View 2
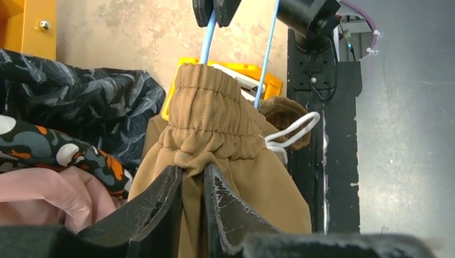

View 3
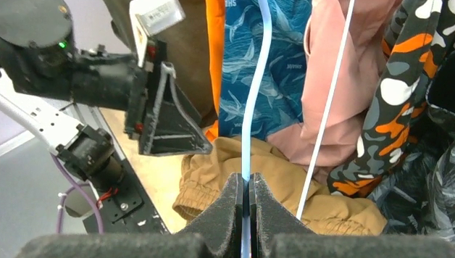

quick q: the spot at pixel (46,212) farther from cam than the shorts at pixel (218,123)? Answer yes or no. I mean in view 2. Yes
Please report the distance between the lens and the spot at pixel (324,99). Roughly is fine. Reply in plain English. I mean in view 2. Measured from the camera, the spot at pixel (324,99) is 54 centimeters away.
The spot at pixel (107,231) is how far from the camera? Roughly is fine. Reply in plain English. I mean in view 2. Relative to the camera, the spot at pixel (107,231) sits at a depth of 7 centimeters.
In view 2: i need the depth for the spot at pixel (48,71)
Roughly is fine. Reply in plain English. In camera coordinates, the spot at pixel (48,71) has a depth of 41 centimeters.
